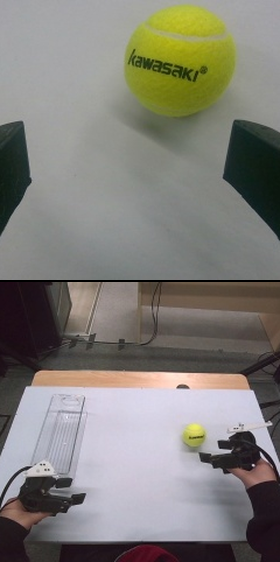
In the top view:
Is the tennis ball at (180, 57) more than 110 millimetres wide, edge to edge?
No

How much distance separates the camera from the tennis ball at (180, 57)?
Maybe 12.9 centimetres.

